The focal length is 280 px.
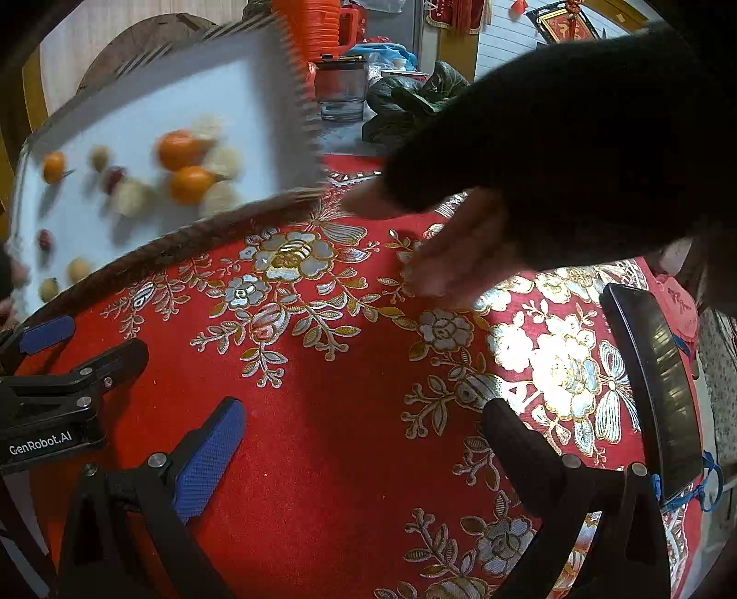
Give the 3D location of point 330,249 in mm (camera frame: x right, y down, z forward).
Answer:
(-21, -43, 174)

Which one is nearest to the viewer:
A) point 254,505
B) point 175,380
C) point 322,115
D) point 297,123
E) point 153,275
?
point 254,505

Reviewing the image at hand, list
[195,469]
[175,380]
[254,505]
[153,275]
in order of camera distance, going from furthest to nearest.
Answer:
1. [153,275]
2. [175,380]
3. [254,505]
4. [195,469]

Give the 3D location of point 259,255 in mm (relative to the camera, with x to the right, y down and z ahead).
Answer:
(-68, -41, 173)

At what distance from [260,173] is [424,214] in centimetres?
13.5

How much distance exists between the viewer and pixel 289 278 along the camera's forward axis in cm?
16.0

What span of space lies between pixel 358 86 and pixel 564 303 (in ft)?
1.372

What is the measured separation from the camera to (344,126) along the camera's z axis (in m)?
0.372

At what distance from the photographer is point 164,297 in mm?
153

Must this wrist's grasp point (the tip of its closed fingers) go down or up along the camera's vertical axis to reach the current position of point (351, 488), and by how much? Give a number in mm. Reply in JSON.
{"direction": "down", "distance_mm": 30}

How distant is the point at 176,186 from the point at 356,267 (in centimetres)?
14.8

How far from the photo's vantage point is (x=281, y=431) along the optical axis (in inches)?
4.28

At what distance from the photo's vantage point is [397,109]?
0.834 feet

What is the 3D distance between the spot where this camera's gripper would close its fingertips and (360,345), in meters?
0.024

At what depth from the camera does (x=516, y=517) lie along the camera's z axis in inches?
3.25

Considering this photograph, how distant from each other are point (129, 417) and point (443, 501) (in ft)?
0.519

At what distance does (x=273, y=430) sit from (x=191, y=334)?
0.074m

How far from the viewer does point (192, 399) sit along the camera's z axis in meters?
0.115

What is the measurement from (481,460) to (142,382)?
173mm

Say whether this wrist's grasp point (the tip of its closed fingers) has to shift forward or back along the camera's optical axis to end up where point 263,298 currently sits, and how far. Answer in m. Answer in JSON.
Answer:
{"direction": "forward", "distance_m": 0.022}

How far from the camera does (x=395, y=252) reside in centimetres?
17.3

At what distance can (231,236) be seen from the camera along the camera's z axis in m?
0.187

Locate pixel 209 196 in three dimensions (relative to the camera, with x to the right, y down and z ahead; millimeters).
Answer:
(-112, -88, 170)

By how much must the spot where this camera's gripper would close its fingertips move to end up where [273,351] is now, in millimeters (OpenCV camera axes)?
(-44, -20, 2)

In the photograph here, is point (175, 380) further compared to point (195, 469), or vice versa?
point (175, 380)

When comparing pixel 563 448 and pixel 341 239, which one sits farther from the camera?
pixel 341 239

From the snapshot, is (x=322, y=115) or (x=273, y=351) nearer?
(x=273, y=351)
